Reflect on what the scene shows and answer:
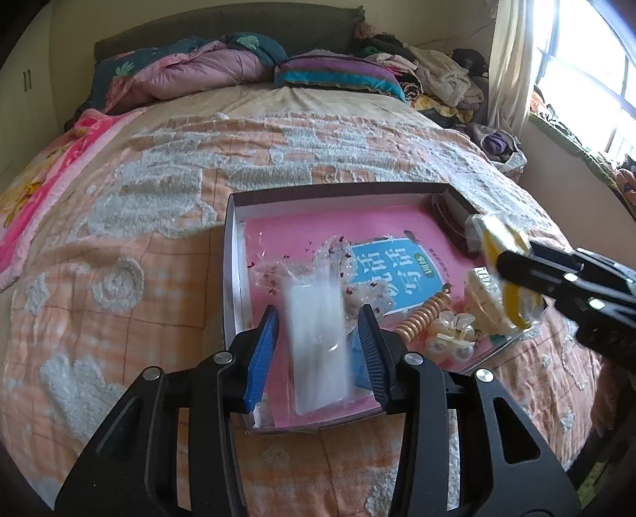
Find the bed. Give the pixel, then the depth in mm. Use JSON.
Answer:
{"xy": [167, 191], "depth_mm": 295}

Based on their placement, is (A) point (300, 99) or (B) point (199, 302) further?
(A) point (300, 99)

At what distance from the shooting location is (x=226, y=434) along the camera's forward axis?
0.153ft

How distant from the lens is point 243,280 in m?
0.211

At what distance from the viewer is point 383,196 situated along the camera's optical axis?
29.8 centimetres

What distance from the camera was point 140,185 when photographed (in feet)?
0.998

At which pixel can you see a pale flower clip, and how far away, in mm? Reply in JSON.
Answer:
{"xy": [453, 338], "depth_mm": 159}

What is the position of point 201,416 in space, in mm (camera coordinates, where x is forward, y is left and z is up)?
(49, 31, -43)

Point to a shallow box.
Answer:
[235,255]

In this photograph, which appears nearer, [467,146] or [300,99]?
[467,146]

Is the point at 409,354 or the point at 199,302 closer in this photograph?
the point at 409,354

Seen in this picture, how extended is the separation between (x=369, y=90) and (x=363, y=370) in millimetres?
1137

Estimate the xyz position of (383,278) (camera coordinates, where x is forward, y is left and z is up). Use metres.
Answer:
(0.225, -0.062, -0.024)

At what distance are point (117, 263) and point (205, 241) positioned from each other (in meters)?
0.107

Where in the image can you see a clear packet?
[316,346]

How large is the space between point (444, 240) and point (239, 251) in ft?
0.785

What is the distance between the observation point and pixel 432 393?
0.191 feet

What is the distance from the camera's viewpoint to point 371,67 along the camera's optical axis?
0.881m

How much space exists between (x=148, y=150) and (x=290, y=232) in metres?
0.403

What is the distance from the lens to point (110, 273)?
0.192 metres

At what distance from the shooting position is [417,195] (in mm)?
309

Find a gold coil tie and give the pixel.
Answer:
(421, 318)
